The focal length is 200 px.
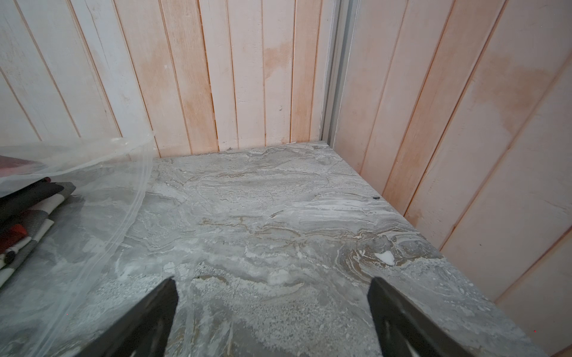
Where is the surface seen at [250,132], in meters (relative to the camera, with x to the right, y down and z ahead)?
(-0.060, -0.100, 0.490)

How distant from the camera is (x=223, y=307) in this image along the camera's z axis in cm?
19.4

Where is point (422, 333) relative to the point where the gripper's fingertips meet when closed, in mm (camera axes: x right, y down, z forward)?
(49, -1, -28)

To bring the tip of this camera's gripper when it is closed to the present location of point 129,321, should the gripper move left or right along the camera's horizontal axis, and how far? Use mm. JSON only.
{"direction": "left", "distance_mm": 47}

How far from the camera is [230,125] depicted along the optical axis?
1.560 ft

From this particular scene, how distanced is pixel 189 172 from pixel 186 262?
0.664 feet

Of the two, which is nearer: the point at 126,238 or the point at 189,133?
the point at 126,238

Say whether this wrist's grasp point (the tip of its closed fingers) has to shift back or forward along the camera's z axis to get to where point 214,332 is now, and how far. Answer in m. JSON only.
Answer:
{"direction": "forward", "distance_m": 0.083}

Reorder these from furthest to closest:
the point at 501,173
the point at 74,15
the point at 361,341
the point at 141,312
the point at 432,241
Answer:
the point at 74,15 > the point at 432,241 > the point at 501,173 > the point at 361,341 > the point at 141,312

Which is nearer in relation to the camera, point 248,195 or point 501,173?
point 501,173

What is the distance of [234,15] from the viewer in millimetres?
382

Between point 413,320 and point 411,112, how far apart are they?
0.321 m

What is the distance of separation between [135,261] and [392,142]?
1.366ft

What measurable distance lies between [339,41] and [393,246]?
38.7 cm

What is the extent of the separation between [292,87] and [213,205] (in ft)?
1.012

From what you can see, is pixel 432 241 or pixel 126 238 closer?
pixel 126 238

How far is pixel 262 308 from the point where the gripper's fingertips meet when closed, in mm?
120

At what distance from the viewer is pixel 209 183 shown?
36.6cm

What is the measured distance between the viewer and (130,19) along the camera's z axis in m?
0.357

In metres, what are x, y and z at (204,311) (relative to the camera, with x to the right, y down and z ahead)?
(-0.067, 0.121, 0.192)

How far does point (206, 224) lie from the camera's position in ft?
0.934

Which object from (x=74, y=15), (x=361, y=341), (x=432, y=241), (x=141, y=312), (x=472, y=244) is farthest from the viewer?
(x=74, y=15)

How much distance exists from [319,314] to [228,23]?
1.521 feet

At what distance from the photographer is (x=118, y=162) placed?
465 millimetres

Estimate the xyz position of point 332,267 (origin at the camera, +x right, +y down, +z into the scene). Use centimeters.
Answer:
(6.6, 9.7, 22.7)

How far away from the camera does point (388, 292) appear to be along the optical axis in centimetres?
8.5

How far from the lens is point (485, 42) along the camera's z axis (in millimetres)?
217
